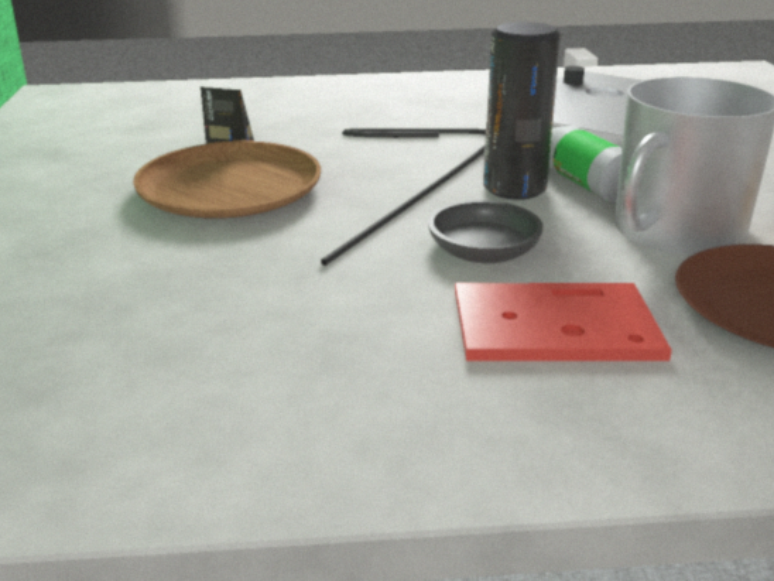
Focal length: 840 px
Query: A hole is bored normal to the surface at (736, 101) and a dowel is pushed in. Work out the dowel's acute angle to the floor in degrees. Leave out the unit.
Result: 1
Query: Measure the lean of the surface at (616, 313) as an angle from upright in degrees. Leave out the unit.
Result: 90
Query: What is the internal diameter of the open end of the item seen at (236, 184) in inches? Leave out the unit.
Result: 6
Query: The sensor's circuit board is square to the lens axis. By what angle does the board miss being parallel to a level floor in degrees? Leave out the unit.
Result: 60
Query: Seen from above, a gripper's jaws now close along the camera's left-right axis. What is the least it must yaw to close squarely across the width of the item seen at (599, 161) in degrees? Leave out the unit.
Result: 25
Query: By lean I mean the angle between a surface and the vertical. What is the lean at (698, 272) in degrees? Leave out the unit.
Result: 68
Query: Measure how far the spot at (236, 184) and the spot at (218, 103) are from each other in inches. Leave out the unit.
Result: 4
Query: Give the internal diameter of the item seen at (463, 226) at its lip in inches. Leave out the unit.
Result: 3
